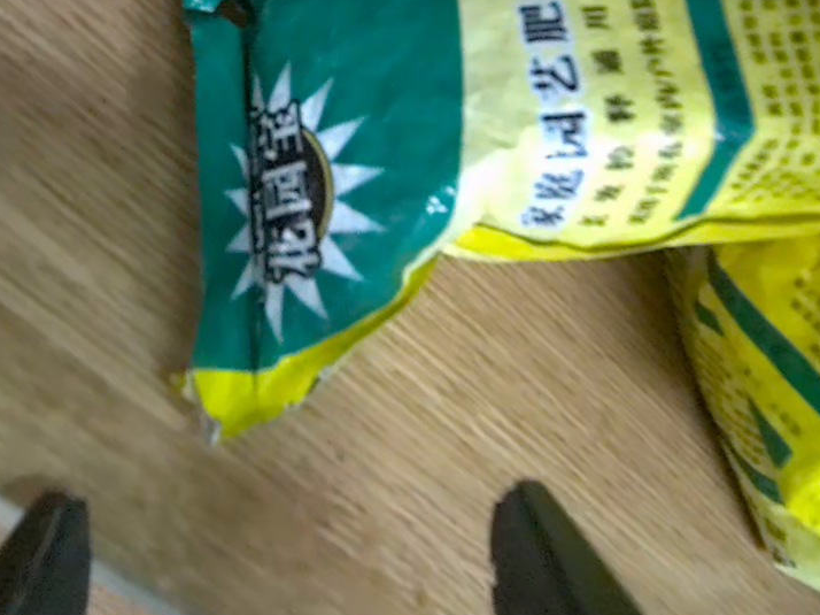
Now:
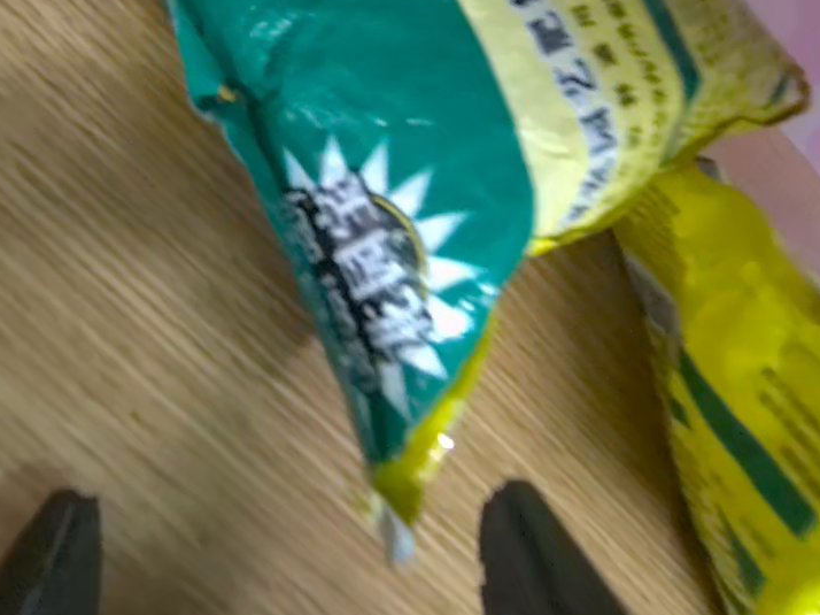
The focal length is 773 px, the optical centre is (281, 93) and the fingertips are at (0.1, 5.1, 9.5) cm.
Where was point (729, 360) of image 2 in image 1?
[764, 274]
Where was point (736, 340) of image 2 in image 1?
[771, 257]
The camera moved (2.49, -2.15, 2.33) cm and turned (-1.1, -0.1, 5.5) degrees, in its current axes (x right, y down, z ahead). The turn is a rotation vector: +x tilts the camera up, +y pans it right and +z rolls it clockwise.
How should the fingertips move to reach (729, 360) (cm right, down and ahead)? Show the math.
Same point in image 1: (764, 274)
Lens distortion: small
Corrected for the turn = (764, 274) rotated by (1.1, 0.1, -5.5) degrees = (778, 212)
Shift in y = 212 - 360 = -148 px
Pixels from centre = 212 - 93 = 119 px
Depth = (focal length · move down - pixels from centre · move ahead) / shift = (773 · (-2.15) - 119 · 2.33) / (-148) = (-1661.95 - 277.27) / (-148) = -1939.22 / (-148) = 13.1 cm
Right of the camera ≈ 7.6 cm
Down from the camera ≈ 4.2 cm
From the fingertips = (right, down, depth) - fingertips = (7.6, 4.2, 13.1) - (0.1, 5.1, 9.5) = (7.5, -0.9, 3.6) cm
Would closing now pinch that exact spot? no
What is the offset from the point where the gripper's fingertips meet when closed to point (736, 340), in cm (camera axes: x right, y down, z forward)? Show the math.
Same point in image 1: (771, 257)
Lens distortion: small
Corrected for the turn = (771, 257) rotated by (1.1, 0.1, -5.5) degrees = (784, 194)
Shift in y = 194 - 340 = -146 px
Pixels from centre = 194 - 93 = 101 px
Depth = (focal length · move down - pixels from centre · move ahead) / shift = (773 · (-2.15) - 101 · 2.33) / (-146) = (-1661.95 - 235.33) / (-146) = -1897.28 / (-146) = 13.0 cm
Right of the camera ≈ 7.7 cm
Down from the camera ≈ 3.9 cm
From the fingertips = (right, down, depth) - fingertips = (7.7, 3.9, 13.0) - (0.1, 5.1, 9.5) = (7.6, -1.2, 3.5) cm
Would closing now pinch that exact spot? no
